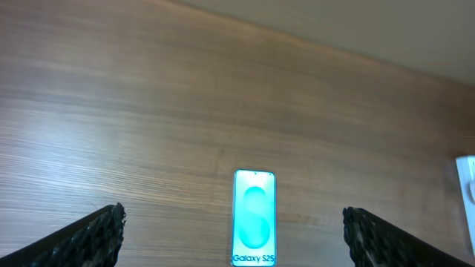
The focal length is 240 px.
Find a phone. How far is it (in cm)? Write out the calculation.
Location: (254, 227)
Opposite edges: (233, 218), (275, 218)
Apparent size = 275 - 233 = 42 px
Physical size ≈ 6.9 cm
Depth = focal length * physical size / apparent size = 240 * 6.9 / 42 = 39.4 cm
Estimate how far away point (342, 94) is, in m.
0.510
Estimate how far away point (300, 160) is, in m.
0.438
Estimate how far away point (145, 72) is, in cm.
41.8
